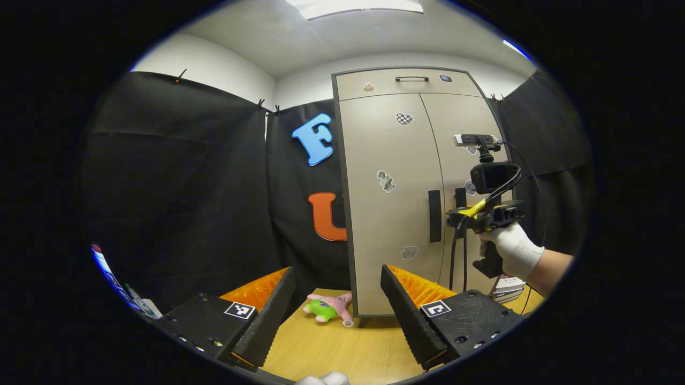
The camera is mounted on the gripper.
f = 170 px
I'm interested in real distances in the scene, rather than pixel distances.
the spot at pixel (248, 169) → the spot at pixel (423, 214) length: 0.864 m
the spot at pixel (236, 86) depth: 1.040 m
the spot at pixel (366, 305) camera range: 0.442 m
